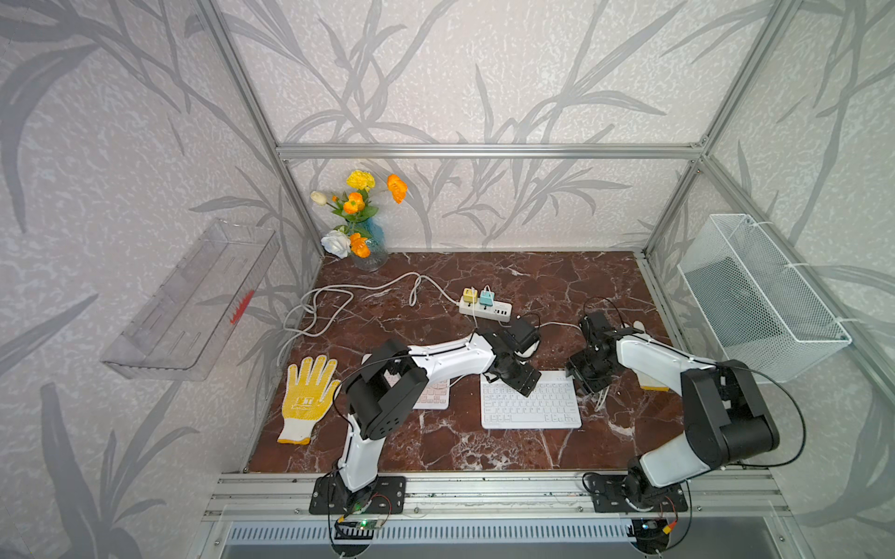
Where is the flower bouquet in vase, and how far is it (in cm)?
(361, 238), 89.9 cm
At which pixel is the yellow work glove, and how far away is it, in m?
(307, 396), 0.887 m
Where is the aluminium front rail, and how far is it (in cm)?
(237, 495), 76.5 cm
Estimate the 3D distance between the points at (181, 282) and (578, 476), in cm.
94.4
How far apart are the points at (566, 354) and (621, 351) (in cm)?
32.5
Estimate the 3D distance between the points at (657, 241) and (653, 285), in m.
0.17
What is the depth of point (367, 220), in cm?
106.3
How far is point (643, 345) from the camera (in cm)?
61.7
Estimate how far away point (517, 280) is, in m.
1.15
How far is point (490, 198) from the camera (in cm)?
111.2
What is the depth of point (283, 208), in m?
1.04
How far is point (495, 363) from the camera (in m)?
0.66
